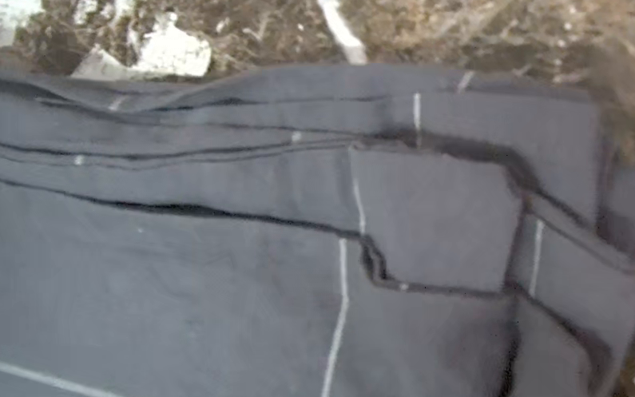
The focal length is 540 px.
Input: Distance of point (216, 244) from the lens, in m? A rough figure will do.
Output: approximately 0.13 m
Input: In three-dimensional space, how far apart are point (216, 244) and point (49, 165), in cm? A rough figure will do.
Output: approximately 5 cm
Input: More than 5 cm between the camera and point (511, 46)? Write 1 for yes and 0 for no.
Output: 1
